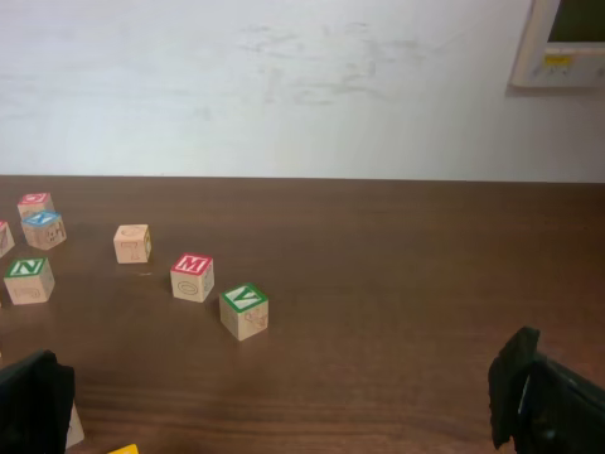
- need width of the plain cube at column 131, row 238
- 3.5 centimetres
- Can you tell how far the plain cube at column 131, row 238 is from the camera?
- 41.2 centimetres
